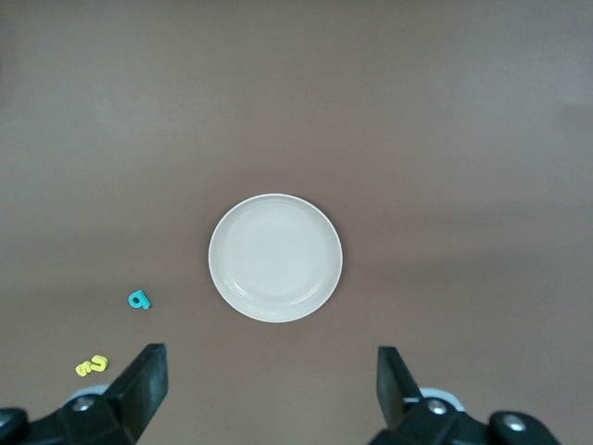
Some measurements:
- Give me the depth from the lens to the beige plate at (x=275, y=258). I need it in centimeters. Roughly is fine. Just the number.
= 55
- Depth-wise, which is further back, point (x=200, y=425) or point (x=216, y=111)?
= point (x=200, y=425)
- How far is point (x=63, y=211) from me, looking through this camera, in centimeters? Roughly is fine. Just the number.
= 55
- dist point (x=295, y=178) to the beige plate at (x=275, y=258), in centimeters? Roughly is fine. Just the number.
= 13
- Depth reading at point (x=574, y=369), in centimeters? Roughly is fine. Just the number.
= 58
